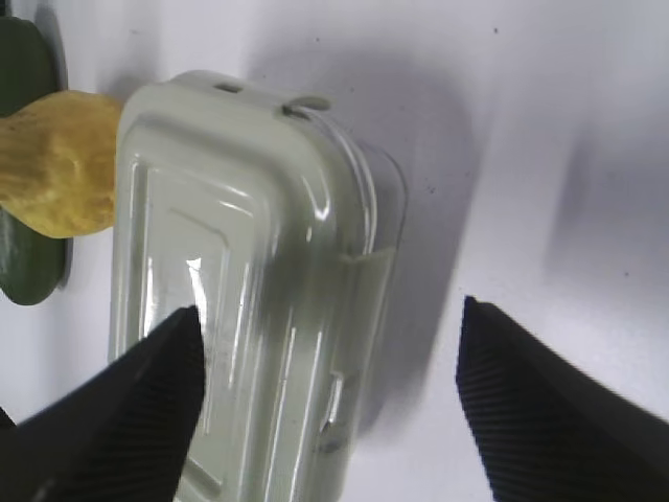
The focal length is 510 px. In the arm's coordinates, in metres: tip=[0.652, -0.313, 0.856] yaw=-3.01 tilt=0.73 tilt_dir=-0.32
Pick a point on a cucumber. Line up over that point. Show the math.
Cucumber: pixel (33, 258)
Spot straight below the gripper: (452, 287)
Offset right in the image ≈ -0.273 m
Offset up in the image ≈ -0.018 m, ignoring height (the point only appears above the landing spot because of the viewpoint)
Image right, in the arm's axes = (cos(yaw), sin(yaw)) = (cos(-3.01), sin(-3.01)) = (-0.991, -0.131)
Image up, in the arm's axes = (-sin(yaw), cos(yaw)) = (0.131, -0.991)
Move = offset right × image right + offset up × image up = -0.273 × (-0.991, -0.131) + (-0.018) × (0.131, -0.991) = (0.268, 0.054) m
Goal = tip + move = (0.652, -0.313) + (0.268, 0.054) = (0.920, -0.259) m
Distance to move = √(0.268² + 0.054²) = 0.273 m
Lined up already (within 0.02 m)? 0.273 ≥ 0.02, so no
